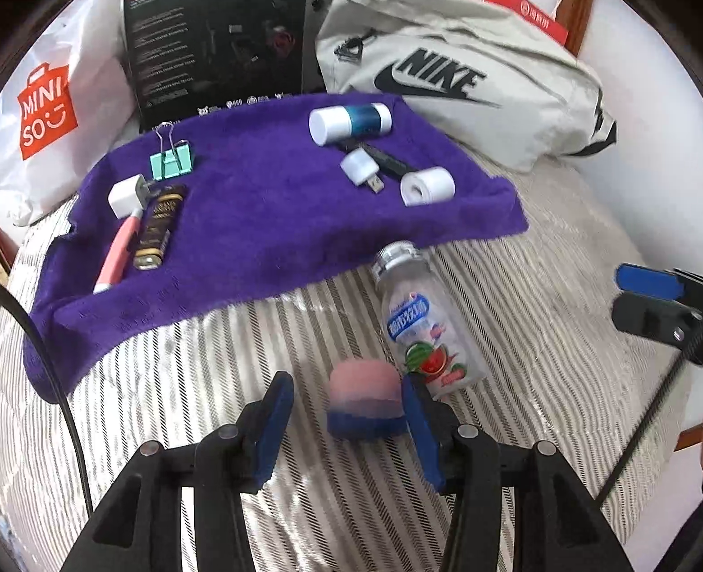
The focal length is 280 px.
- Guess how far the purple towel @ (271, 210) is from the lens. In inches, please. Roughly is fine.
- 7 inches
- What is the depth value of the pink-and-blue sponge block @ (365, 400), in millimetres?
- 110 millimetres
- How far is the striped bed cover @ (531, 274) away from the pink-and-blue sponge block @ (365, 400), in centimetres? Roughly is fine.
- 17 centimetres
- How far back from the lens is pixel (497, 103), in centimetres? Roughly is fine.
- 22 centimetres
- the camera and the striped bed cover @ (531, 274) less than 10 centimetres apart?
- No
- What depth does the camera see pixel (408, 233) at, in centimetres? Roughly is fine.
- 16 centimetres
